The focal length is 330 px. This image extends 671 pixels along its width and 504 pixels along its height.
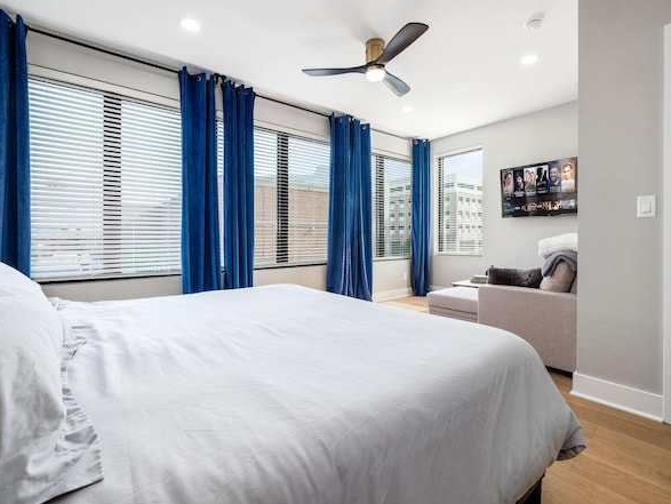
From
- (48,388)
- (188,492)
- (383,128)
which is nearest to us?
(188,492)

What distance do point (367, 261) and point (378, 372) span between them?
13.1ft

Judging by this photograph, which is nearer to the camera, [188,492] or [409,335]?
[188,492]

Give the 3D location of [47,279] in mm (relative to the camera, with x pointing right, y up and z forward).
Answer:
(-2369, -224, 2763)

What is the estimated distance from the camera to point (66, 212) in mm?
2869

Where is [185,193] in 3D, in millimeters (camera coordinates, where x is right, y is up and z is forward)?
(-1476, 578, 3273)

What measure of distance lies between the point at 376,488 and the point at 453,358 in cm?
48

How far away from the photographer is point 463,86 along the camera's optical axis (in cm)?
371

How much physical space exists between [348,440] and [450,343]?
617 mm

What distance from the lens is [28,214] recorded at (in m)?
2.54

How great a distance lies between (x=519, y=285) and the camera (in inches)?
110

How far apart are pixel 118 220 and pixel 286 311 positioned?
7.82ft

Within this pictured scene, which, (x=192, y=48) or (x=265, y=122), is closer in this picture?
(x=192, y=48)

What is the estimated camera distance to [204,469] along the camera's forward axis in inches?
22.1

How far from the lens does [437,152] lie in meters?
5.84

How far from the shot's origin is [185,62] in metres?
3.17

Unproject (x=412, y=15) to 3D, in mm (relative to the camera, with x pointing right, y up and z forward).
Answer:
(590, 1819, 2489)

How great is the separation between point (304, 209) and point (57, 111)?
2633 millimetres

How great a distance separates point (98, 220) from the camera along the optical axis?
302 centimetres

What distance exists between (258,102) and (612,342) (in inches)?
158

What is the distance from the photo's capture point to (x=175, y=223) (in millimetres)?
3441

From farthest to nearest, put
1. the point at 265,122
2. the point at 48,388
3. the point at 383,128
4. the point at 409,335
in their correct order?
the point at 383,128, the point at 265,122, the point at 409,335, the point at 48,388
